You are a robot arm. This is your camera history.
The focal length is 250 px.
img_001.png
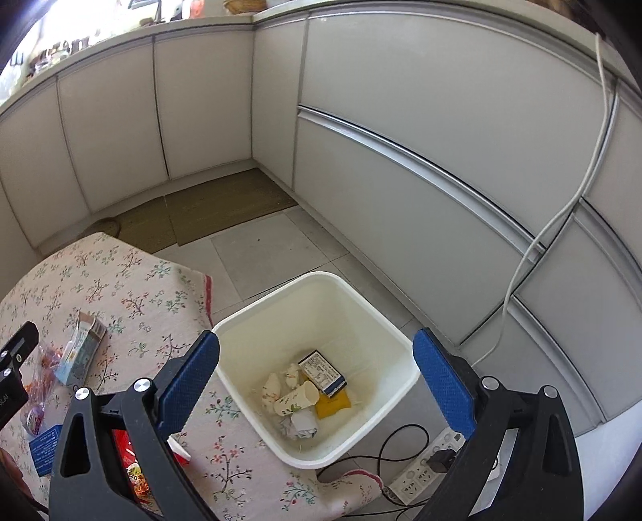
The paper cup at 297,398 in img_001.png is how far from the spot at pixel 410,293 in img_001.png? 14.2 inches
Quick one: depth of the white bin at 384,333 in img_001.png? 13.2 inches
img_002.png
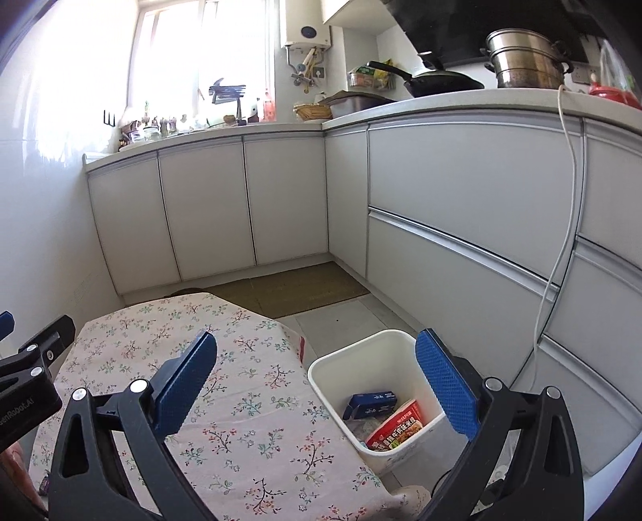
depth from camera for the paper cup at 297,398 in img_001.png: 17.3 inches
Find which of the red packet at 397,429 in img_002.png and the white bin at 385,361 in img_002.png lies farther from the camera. the white bin
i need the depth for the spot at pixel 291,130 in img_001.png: 28.6 inches
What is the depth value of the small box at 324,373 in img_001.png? 19.7 inches
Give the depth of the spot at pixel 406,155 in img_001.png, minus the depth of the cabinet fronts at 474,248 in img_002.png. -2.6 inches
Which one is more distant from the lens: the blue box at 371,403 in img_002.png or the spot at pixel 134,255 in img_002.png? the spot at pixel 134,255 in img_002.png
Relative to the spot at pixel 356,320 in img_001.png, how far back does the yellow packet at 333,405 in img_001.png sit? 3.6 inches
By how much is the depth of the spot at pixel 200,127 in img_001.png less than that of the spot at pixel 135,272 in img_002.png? 7.1 inches
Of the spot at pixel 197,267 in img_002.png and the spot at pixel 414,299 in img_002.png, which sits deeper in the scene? the spot at pixel 197,267 in img_002.png
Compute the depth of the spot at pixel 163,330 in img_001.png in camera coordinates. 11.3 inches
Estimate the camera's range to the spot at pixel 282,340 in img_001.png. 16.7 inches
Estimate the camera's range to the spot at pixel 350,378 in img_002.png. 18.7 inches
